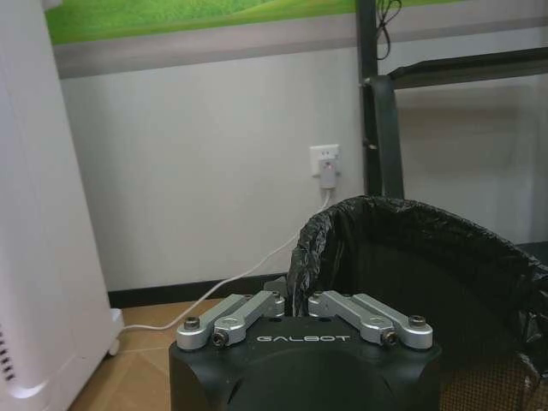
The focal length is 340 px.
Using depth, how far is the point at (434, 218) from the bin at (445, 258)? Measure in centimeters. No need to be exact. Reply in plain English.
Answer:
The point at (434, 218) and the bin at (445, 258) sit about 3 cm from each other.
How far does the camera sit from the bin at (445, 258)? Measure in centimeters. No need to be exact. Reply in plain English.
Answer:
The range from the camera to the bin at (445, 258) is 27 cm.
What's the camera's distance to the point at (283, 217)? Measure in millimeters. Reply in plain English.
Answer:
The camera is separated from the point at (283, 217) by 1010 mm.
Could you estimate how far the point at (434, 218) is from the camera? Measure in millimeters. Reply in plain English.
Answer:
The point at (434, 218) is at a depth of 263 mm.
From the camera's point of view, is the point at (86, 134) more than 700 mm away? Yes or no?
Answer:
yes
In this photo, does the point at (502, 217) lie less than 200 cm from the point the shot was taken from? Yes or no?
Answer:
yes
